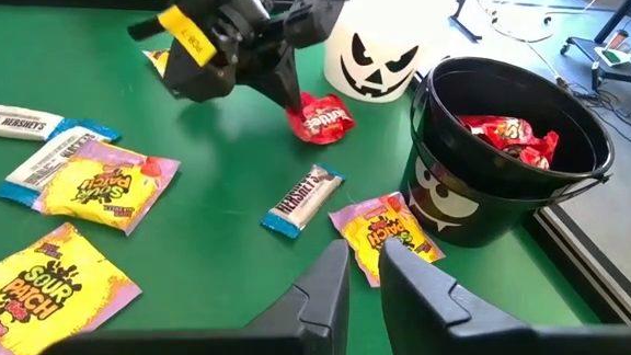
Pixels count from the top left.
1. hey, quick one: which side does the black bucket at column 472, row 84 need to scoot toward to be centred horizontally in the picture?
left
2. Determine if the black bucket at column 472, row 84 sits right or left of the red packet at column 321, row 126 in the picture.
right
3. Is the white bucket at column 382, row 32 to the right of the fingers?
yes
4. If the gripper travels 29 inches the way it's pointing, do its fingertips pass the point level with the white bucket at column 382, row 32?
yes
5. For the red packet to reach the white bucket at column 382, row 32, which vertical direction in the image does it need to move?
up
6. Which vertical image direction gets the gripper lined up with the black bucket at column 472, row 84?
up
